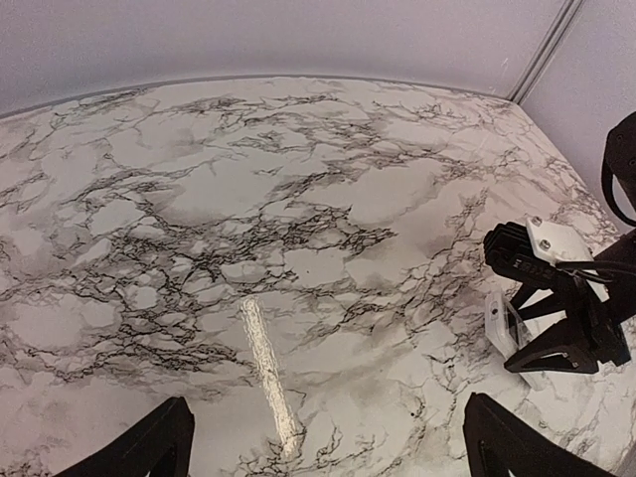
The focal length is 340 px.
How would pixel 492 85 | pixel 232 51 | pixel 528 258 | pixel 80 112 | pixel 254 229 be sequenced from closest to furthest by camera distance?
pixel 528 258 < pixel 254 229 < pixel 80 112 < pixel 232 51 < pixel 492 85

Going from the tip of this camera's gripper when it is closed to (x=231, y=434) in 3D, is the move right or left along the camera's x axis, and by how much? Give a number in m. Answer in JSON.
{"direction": "left", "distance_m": 0.069}

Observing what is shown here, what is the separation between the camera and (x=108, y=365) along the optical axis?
215 mm

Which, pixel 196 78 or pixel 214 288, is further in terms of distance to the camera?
pixel 196 78

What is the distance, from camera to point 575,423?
0.876ft

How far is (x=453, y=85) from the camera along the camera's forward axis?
2.117ft

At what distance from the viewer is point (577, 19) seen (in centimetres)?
50.8

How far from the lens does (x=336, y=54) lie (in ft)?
1.695

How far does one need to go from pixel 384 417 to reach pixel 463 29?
675mm

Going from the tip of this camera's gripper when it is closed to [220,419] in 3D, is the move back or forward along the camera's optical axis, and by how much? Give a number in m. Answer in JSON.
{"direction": "forward", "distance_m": 0.124}

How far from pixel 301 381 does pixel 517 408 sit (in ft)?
0.713

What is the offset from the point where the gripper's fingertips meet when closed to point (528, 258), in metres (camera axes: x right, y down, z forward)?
(0.124, -0.045, 0.087)

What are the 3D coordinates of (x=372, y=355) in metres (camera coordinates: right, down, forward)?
(0.041, 0.093, 0.273)

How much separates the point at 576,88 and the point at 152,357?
0.927m

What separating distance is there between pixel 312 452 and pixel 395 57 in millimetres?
625

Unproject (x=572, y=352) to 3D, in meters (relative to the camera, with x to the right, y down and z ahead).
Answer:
(0.177, 0.076, 0.185)

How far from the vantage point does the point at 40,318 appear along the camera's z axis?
0.705 ft

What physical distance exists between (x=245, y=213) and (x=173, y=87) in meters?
0.263

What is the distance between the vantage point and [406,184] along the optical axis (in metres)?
0.405

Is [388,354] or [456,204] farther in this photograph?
[456,204]

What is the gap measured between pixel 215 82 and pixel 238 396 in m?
0.429

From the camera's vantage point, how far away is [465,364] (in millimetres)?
286

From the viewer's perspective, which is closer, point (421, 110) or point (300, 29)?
point (300, 29)

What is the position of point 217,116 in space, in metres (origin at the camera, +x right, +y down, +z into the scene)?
(-0.140, -0.168, 0.401)

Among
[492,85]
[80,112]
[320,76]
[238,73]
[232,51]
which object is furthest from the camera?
[492,85]

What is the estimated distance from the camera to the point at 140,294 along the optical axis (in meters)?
0.255

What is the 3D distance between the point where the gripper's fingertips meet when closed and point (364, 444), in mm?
173
